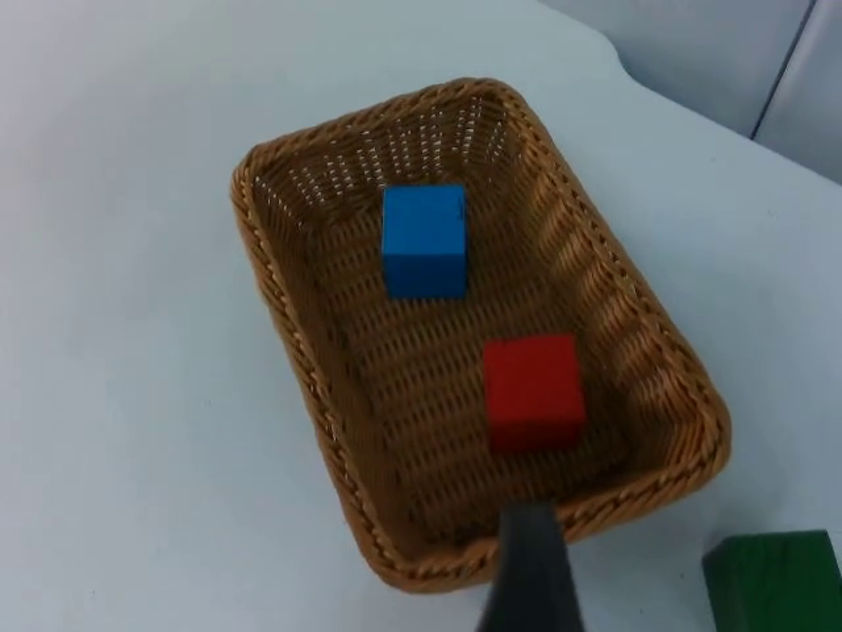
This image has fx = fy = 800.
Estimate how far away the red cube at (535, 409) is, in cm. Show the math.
Real span ~ 6.3 cm
Edge pixels: (528, 338), (539, 449)
Span in the image = sqrt((539 - 528)**2 + (449 - 338)**2) = 112 px
Depth = focal length * real span / span in the image = 800 * 6.3 / 112 = 45.0 cm
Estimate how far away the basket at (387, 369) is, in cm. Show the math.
Real span ~ 26.4 cm
Edge pixels: (397, 98), (549, 498)
Span in the image = sqrt((549 - 397)**2 + (498 - 98)**2) = 428 px
Depth = focal length * real span / span in the image = 800 * 26.4 / 428 = 49.3 cm
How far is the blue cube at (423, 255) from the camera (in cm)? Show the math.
Real span ~ 6.8 cm
Edge pixels: (422, 186), (425, 296)
Span in the image = sqrt((425 - 422)**2 + (296 - 186)**2) = 110 px
Depth = focal length * real span / span in the image = 800 * 6.8 / 110 = 49.5 cm
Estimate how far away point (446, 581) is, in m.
0.38
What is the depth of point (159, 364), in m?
0.51
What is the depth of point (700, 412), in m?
0.41
